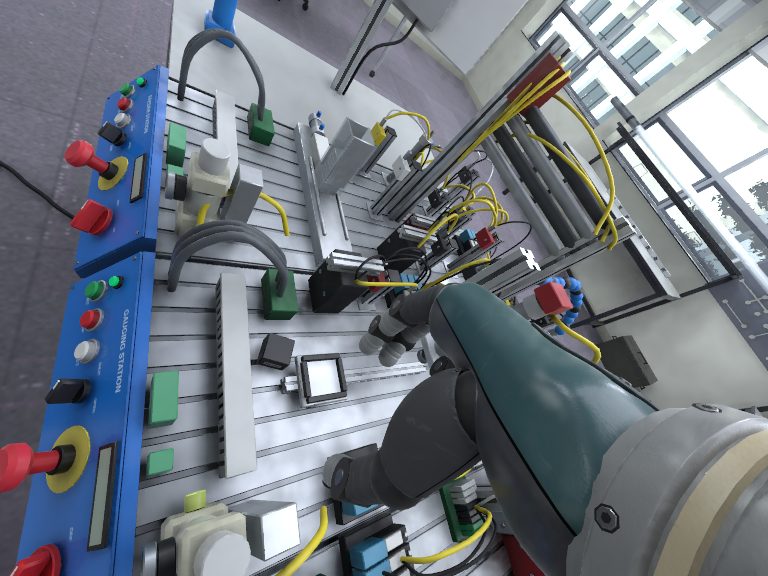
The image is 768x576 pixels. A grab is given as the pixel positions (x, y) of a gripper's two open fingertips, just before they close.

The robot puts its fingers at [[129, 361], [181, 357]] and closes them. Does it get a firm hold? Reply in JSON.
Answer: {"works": false, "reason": "misses"}

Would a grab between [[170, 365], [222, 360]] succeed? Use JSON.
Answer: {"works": false, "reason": "slips"}

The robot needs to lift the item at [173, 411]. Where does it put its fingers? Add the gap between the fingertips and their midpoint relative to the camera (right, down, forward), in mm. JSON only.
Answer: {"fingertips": [[136, 405], [186, 398]], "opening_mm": 44, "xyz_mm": [-242, 124, 331]}

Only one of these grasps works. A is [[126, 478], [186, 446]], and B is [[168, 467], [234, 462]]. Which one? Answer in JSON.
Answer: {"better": "A", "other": "finger_hits_object"}

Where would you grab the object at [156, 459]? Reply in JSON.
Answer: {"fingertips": [[132, 468], [183, 458]]}

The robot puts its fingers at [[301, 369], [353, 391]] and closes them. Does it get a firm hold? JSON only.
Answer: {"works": false, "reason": "finger_hits_object"}

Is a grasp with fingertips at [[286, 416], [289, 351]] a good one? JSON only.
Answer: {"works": false, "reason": "blocked"}

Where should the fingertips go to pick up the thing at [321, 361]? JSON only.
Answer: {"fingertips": [[312, 352], [320, 414]]}

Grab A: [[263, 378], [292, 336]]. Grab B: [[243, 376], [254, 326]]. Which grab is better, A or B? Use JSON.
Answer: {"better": "A", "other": "slips"}

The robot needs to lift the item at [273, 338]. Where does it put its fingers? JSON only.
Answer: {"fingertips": [[271, 385], [278, 326]]}

